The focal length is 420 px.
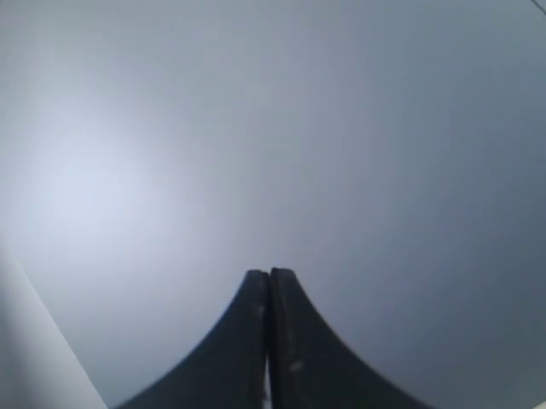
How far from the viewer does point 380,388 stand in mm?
65

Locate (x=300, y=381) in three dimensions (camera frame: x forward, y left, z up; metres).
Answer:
(0.066, -0.005, -0.030)

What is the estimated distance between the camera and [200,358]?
0.073m

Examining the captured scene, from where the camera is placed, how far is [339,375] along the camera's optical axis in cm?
6.8

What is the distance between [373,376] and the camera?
7.0 centimetres

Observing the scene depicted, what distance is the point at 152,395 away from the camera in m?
0.061

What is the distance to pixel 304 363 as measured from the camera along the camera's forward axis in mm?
72

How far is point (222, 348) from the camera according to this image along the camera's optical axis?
0.077m

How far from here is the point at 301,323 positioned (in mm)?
86

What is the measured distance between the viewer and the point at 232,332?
0.271ft
